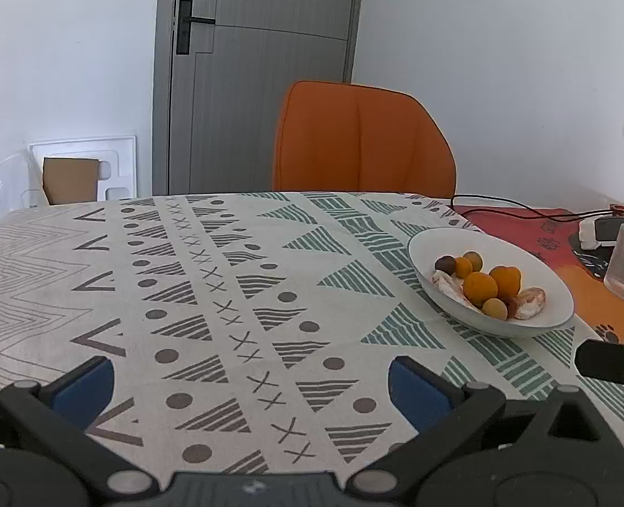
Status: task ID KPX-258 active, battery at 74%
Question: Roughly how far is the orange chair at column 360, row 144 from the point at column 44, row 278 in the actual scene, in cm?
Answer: 77.2

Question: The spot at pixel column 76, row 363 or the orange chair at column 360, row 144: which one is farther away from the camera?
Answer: orange chair at column 360, row 144

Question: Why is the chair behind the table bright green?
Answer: It isn't green; it's orange.

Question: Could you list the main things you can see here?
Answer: Table, patterned cloth, bowl of fruit, chair, door, cables, gripper

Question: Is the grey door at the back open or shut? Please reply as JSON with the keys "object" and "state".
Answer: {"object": "grey door", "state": "shut"}

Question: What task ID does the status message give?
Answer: The task ID is KPX-258.

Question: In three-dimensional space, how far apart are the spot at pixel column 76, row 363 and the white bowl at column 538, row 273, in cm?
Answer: 50.5

